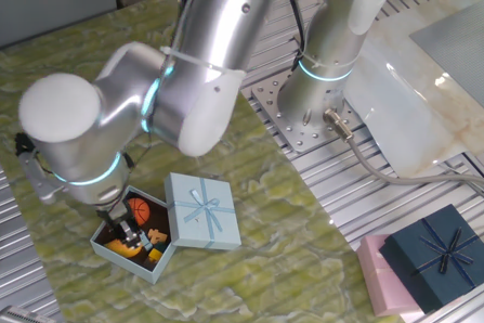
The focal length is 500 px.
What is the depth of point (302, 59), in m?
1.08
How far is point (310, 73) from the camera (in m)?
1.09
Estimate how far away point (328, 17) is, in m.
0.96
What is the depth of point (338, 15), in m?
0.94
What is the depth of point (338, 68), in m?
1.05
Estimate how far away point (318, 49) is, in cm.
102.1
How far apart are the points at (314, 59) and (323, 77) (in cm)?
5.0
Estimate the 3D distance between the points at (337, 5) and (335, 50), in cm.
10.5
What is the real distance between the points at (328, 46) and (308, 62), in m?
0.07
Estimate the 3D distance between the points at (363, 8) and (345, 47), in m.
0.12
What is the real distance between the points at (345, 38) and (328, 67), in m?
0.09
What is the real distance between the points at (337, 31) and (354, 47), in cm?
6.3
